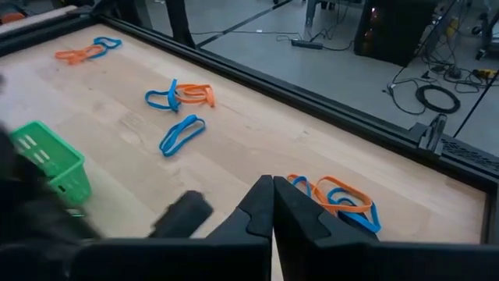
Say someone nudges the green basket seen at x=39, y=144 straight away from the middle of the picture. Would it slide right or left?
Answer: Left.
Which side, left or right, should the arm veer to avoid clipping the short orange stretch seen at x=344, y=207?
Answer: Left.
